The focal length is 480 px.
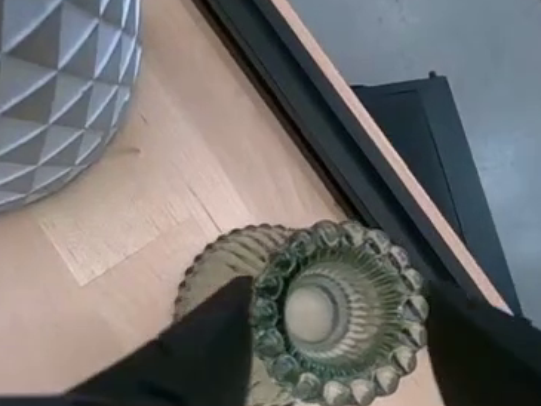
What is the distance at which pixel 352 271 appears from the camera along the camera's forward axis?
110mm

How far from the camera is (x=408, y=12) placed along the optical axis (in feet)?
4.22

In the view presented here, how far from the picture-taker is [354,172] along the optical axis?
18.8 centimetres

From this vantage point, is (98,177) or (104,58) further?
(98,177)

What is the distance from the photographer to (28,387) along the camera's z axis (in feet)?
0.54

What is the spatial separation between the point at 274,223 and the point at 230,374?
11.3 centimetres

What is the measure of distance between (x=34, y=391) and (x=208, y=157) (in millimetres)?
102

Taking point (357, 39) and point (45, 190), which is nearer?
point (45, 190)

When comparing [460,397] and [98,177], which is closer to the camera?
[460,397]

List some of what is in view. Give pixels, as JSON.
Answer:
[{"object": "olive-grey glass holder", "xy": [328, 314]}]

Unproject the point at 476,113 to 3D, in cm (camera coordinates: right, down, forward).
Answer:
(54.9, -23.8, 125.2)

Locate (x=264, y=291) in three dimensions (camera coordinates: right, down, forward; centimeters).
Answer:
(-0.1, 1.9, 10.5)

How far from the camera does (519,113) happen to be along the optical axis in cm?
127.7

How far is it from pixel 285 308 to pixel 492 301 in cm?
12.2

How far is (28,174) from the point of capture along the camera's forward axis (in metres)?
0.15

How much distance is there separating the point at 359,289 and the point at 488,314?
3.3cm

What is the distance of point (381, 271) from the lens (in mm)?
107

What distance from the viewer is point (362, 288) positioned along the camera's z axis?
0.11 metres
